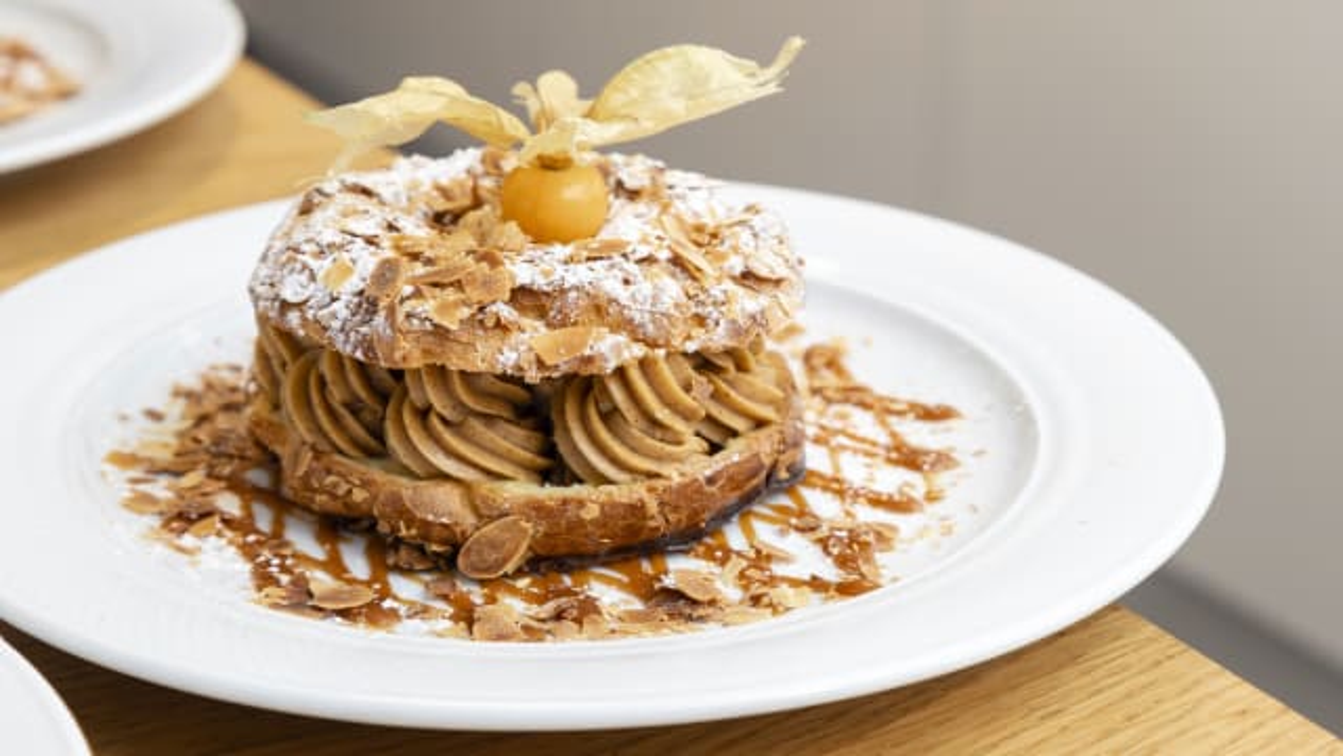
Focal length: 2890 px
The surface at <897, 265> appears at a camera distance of 62 cm.
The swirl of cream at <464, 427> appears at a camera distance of 52 cm.
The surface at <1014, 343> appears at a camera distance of 58 cm.
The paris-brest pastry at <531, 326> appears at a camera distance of 51 cm.
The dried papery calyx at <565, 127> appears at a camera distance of 53 cm.
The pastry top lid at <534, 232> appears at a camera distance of 53 cm.
